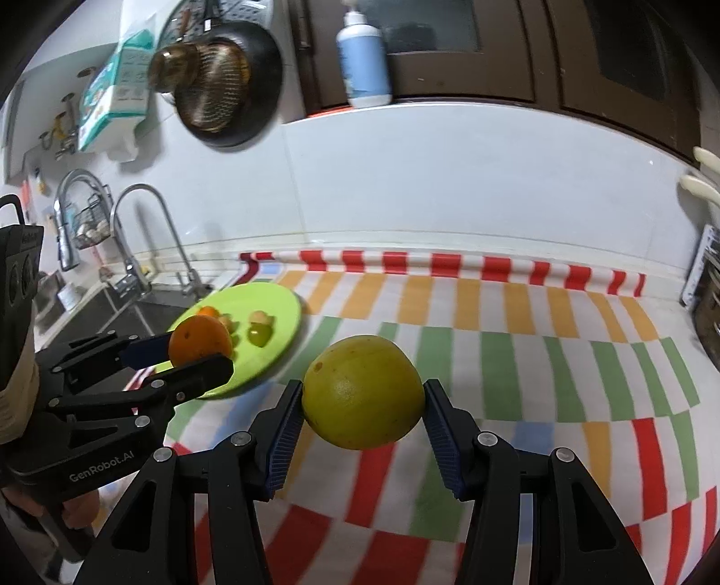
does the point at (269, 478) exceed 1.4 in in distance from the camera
Yes.

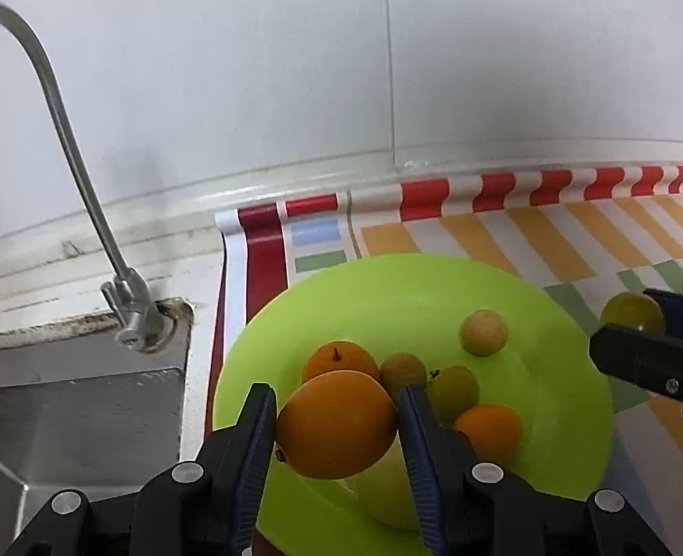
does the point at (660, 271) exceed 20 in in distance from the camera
No.

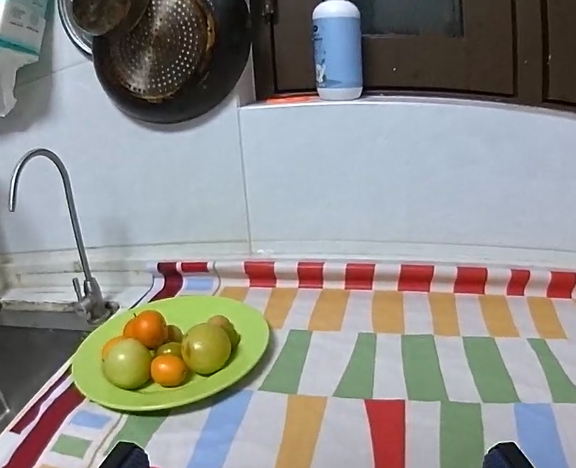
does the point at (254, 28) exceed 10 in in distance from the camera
Yes.

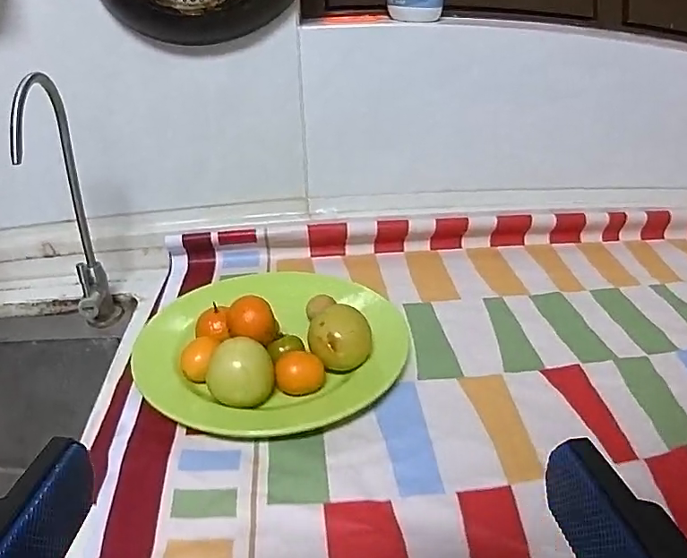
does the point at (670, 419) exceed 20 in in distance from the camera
No.

